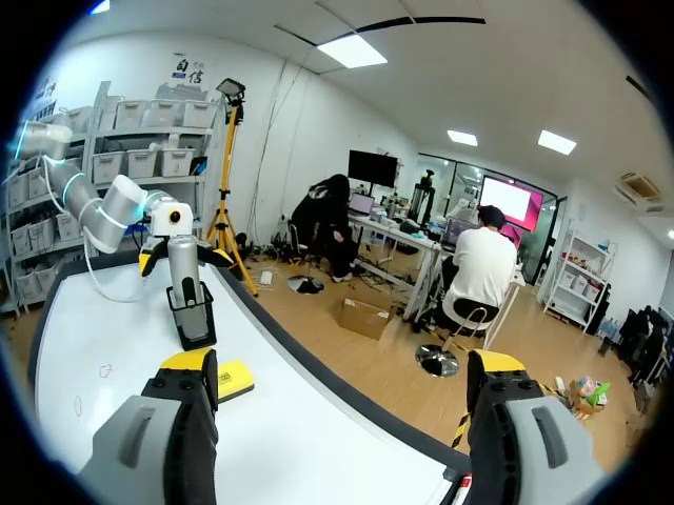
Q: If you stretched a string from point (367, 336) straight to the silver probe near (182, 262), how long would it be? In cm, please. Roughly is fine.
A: 156 cm
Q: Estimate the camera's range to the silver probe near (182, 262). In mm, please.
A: 269 mm from the camera.
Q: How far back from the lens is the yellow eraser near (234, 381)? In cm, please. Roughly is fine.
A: Looks like 26 cm.
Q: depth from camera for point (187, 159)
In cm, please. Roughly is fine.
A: Roughly 137 cm from the viewpoint.
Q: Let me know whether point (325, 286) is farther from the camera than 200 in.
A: nope
